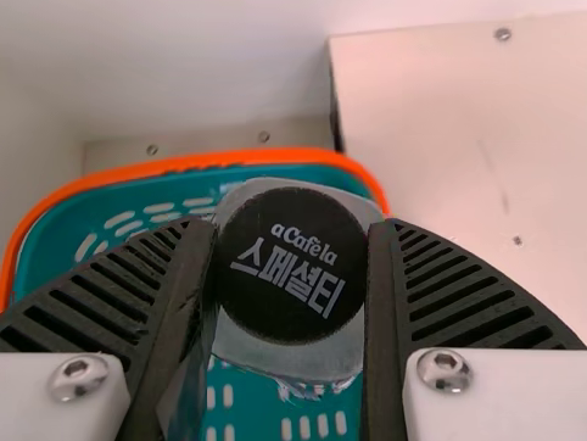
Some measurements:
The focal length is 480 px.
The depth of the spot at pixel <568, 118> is 40.7 centimeters.
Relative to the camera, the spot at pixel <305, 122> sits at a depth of 58.2 centimeters.
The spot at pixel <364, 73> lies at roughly 43.5 centimeters from the camera.
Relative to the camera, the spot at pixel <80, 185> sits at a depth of 36.9 centimeters.
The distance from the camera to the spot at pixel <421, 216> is 39.1 centimeters.
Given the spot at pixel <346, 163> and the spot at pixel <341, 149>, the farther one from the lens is the spot at pixel <341, 149>.
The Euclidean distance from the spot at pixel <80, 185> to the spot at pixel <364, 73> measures 26.2 centimeters.
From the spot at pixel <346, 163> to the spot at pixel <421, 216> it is 8.7 centimeters.
